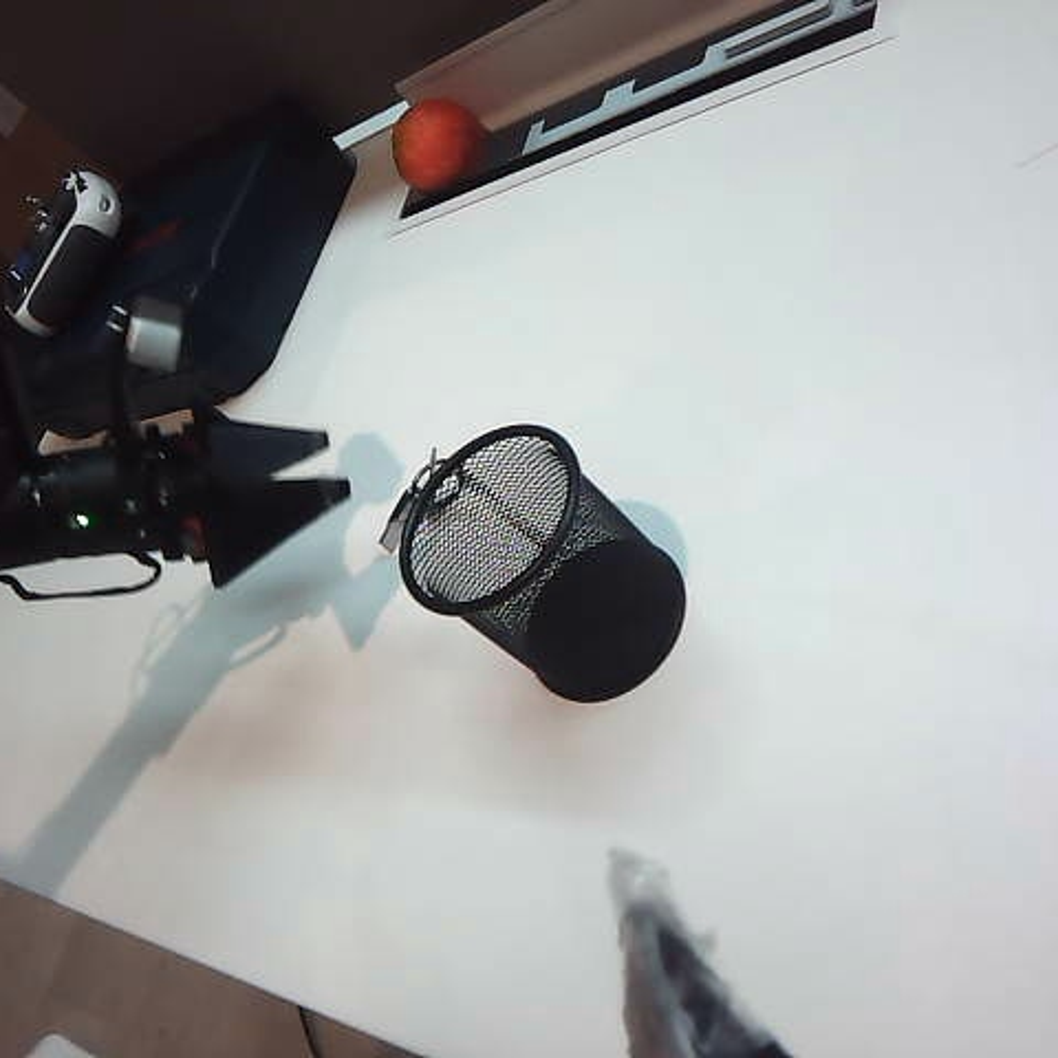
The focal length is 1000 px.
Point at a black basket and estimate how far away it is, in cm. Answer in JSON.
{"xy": [514, 545], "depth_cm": 46.0}
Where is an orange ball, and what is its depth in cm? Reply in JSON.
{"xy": [437, 142], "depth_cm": 77.0}
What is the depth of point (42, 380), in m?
0.944
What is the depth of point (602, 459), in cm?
52.7
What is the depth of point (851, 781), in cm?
36.3
